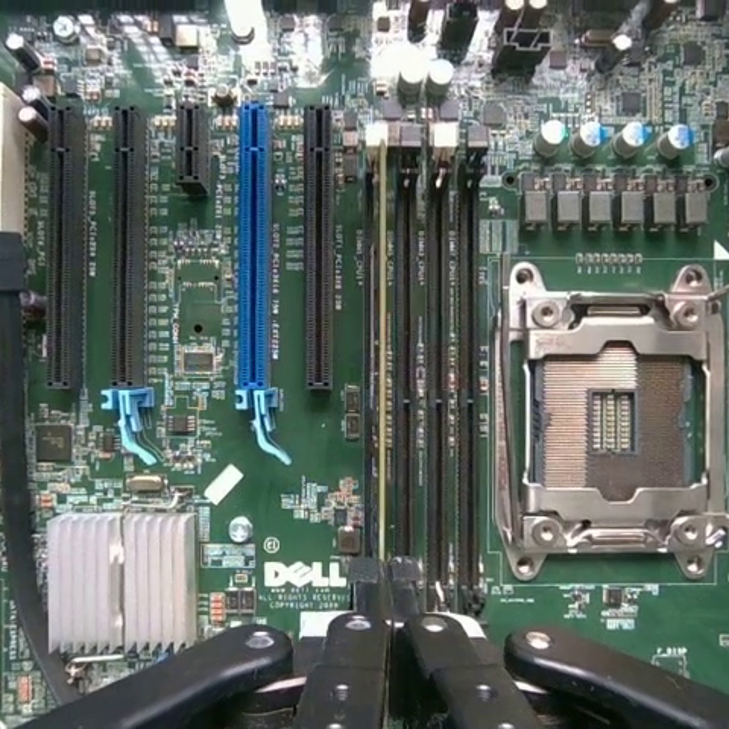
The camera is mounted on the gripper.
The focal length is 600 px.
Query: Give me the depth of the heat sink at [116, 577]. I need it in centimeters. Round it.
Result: Approximately 19 cm
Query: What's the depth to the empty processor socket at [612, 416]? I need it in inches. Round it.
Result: Approximately 8 in
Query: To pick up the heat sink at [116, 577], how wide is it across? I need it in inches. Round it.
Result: Approximately 2 in
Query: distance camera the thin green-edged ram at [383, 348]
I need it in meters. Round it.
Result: Approximately 0.19 m
